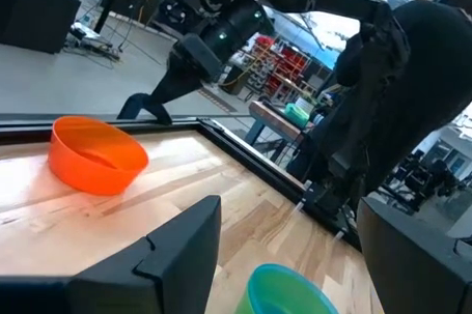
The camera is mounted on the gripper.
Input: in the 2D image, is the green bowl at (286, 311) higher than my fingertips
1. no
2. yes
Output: 1
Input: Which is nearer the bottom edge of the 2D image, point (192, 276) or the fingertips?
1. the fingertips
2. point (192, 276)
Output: 2
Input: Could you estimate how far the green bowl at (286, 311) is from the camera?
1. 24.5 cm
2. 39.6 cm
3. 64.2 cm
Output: 2
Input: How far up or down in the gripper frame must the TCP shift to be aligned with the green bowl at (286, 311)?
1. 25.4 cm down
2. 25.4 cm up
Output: 1
